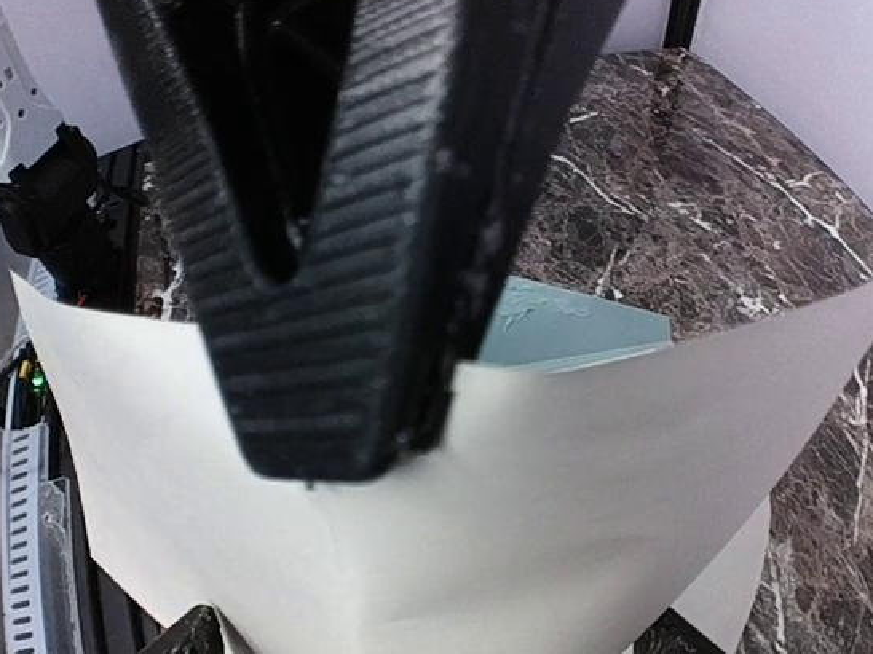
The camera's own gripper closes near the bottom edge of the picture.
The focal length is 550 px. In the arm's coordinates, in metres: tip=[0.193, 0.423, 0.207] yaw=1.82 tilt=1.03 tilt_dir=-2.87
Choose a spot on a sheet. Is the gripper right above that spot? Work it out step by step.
Sheet: pixel (439, 600)
Spot straight below the gripper: (428, 639)
Error right in the picture ≈ 0.003 m
Error up in the picture ≈ 0.000 m
Picture right, in the arm's axes = (cos(yaw), sin(yaw)) = (cos(1.82), sin(1.82)) = (-0.247, 0.969)
Picture up, in the arm's axes = (-sin(yaw), cos(yaw)) = (-0.969, -0.247)
Move = error right · picture right + error up · picture up = 0.003 · (-0.247, 0.969) + 0.000 · (-0.969, -0.247) = (-0.001, 0.003) m
New position = tip + move = (0.193, 0.423) + (-0.001, 0.003) = (0.192, 0.426) m
Distance to move = √((-0.001)² + 0.003²) = 0.003 m
Lined up (within 0.02 m)? 0.003 < 0.02, so yes
